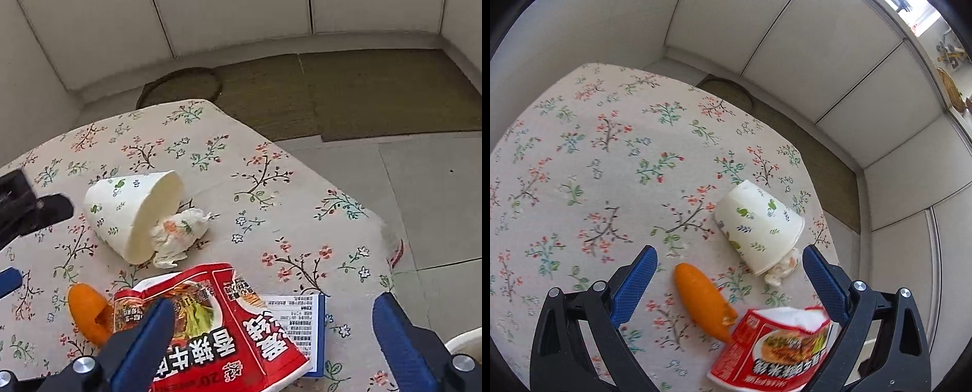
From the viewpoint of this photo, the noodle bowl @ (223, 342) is 0.157 metres away.
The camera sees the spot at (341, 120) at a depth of 0.683 metres.
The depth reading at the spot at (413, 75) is 0.737 metres.
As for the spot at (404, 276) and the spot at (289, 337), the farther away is the spot at (404, 276).
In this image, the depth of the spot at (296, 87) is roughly 0.783 metres.
